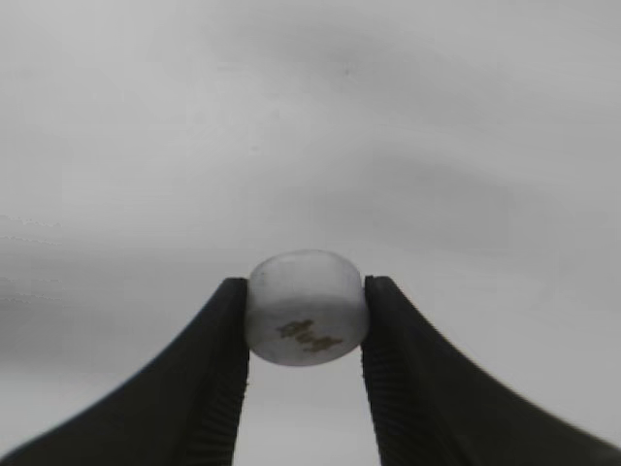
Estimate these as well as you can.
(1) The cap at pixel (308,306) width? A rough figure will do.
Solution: Approximately 26 millimetres.
